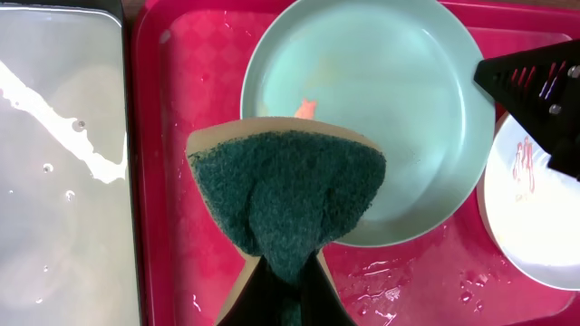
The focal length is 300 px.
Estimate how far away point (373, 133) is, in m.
0.229
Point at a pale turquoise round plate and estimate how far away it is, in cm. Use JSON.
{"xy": [377, 58], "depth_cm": 22.4}
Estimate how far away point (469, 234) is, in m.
0.258
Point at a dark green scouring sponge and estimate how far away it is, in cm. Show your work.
Position in the image: (288, 182)
Edges: (227, 235), (327, 134)
Size in the image = √((327 - 227)² + (235 - 134)²) = 142 px
Physical size ≈ 3.7 cm
Depth = focal length × physical size / size in the image = 300 × 3.7 / 142 = 7.8 cm
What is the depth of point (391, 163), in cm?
23.4
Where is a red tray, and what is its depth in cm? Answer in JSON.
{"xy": [439, 280], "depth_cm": 25.3}
